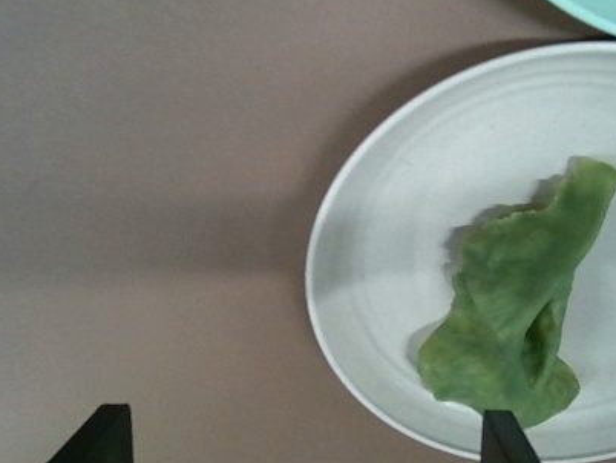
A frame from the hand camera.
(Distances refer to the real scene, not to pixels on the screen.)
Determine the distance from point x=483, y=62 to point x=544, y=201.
about 62 mm
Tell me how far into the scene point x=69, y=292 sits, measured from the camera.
about 294 mm
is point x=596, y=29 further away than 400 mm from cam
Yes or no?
no
